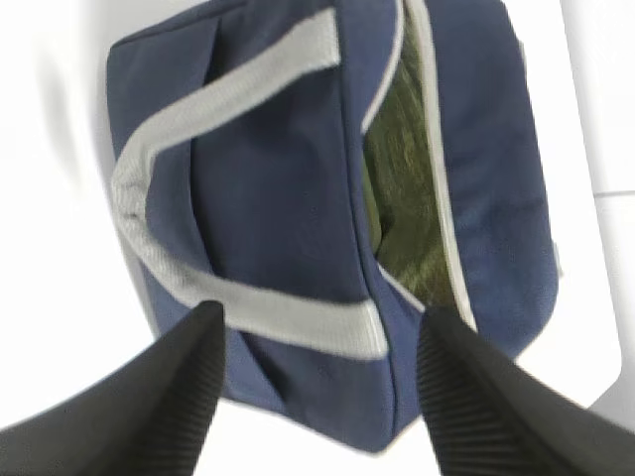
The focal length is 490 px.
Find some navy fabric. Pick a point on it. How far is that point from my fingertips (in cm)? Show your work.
Where the fingertips would meet: at (326, 350), depth ≈ 12.0 cm
Navy fabric: at (490, 144), depth ≈ 26.8 cm
Forward = object depth - fingertip depth = 26.8 - 12.0 = 14.8 cm
Right of the fingertips ≈ 9.2 cm
Down from the fingertips ≈ -7.4 cm
Total distance = √(forward² + right² + down²) = √(14.8² + 9.2² + (-7.4)²) = 18.9 cm
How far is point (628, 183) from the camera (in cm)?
64.5
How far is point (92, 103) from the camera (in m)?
0.329
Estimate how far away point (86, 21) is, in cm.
33.2
